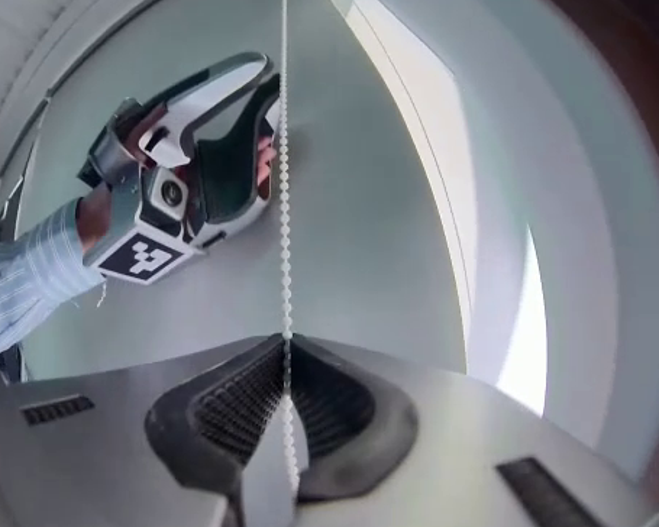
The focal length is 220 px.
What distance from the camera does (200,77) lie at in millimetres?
95

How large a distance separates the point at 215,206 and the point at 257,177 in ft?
0.120

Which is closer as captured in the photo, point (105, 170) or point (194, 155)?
point (105, 170)

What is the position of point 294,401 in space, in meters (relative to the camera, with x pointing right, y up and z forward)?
(-0.015, -0.070, 0.103)

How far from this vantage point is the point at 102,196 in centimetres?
10.3

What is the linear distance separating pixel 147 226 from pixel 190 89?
0.310 feet

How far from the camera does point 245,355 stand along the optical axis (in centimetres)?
8.4

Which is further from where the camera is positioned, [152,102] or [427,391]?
[152,102]

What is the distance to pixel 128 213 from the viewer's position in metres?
0.089

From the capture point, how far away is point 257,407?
8.7 cm

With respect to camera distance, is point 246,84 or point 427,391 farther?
point 246,84

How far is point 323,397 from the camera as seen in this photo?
8.8cm

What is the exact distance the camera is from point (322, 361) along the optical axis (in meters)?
0.088

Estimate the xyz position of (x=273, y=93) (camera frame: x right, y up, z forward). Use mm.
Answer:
(-38, 124, 127)

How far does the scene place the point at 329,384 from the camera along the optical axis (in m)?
0.086

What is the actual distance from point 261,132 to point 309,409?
6.95 inches

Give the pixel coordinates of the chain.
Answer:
(283, 144)
